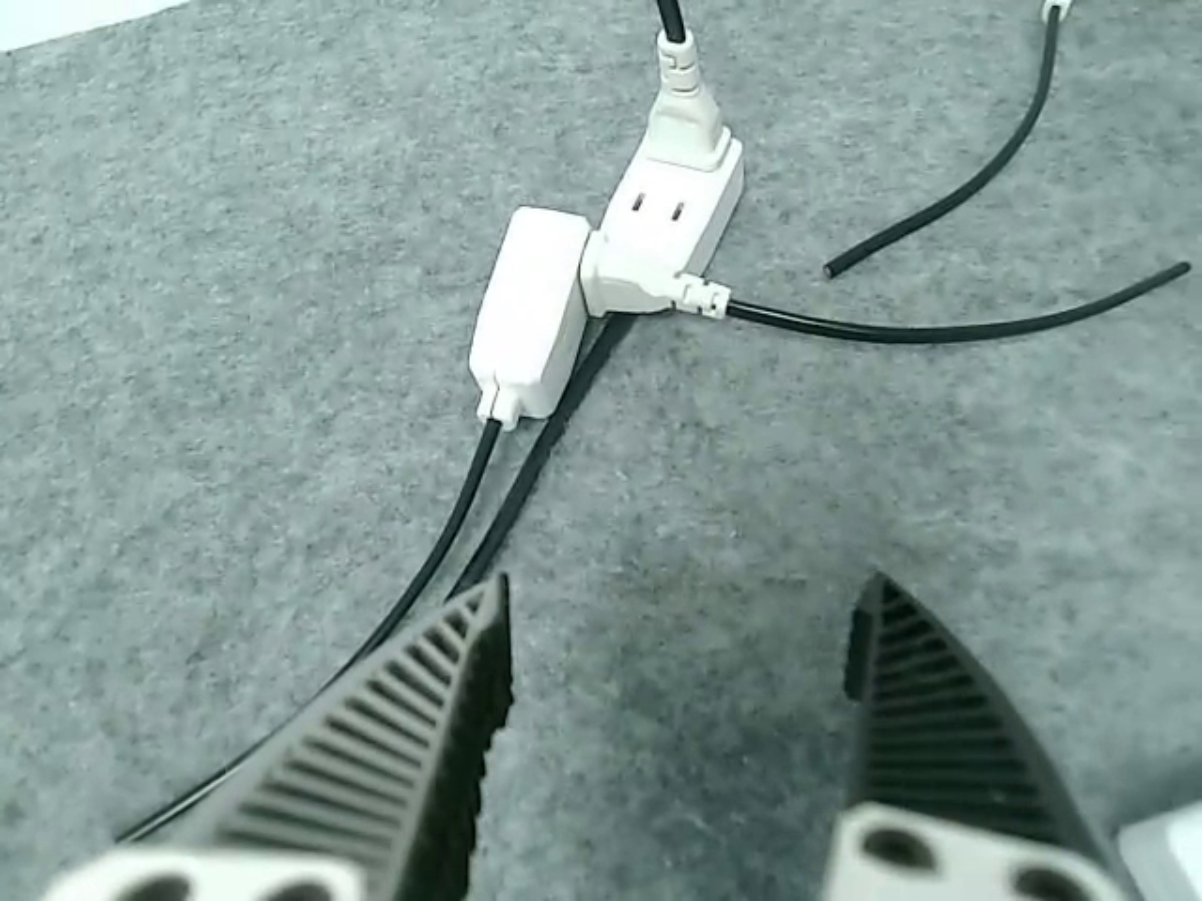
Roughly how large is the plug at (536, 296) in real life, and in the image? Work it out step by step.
Physical size: about 5.8 cm
Edges: (506, 429), (556, 211)
Apparent size = sqrt((556 - 506)^2 + (429 - 211)^2) = 224 px
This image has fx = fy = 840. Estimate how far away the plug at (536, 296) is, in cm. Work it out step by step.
Distance from the camera = focal length * physical size / apparent size = 840 * 5.8 / 224 = 21.8 cm
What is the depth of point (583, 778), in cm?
18.4
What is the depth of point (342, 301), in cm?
26.6
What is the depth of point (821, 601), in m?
0.20
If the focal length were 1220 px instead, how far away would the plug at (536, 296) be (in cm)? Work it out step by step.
Distance from the camera = focal length * physical size / apparent size = 1220 * 5.8 / 224 = 31.6 cm
